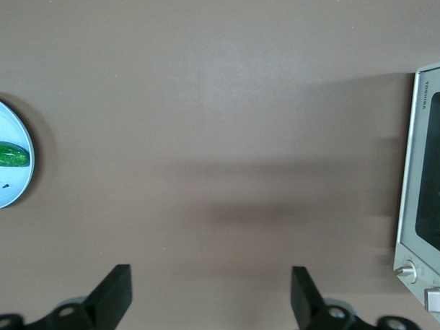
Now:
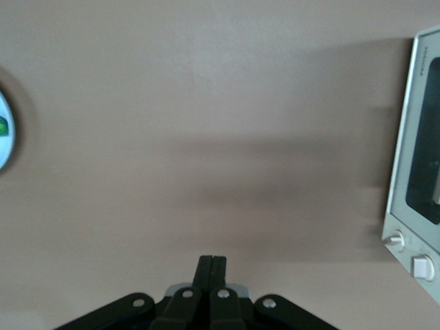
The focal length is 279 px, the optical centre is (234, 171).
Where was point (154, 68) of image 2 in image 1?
[167, 102]
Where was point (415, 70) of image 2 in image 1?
[418, 103]
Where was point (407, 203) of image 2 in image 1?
[417, 233]
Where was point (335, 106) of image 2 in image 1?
[341, 137]
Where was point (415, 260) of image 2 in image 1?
[429, 293]
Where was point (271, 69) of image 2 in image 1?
[279, 103]
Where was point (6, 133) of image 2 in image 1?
[27, 164]
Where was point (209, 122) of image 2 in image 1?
[219, 153]
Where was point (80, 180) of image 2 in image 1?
[93, 208]
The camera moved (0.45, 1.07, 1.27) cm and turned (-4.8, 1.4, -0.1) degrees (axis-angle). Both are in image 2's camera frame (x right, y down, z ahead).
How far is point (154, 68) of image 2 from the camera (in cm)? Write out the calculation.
Match in image 1: (167, 102)
Lens distortion: small
Without the rotation = (167, 102) rotated by (4.8, -1.4, 0.1) degrees = (158, 76)
Disparity in y = 76 - 68 = 8 px, too small to triangulate
Depth: about 47.1 cm
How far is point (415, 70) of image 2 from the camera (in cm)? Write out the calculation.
Match in image 1: (418, 103)
Lens distortion: small
Without the rotation = (418, 103) rotated by (4.8, -1.4, 0.1) degrees = (413, 79)
Disparity in y = 79 - 70 = 9 px, too small to triangulate
Depth: about 43.3 cm
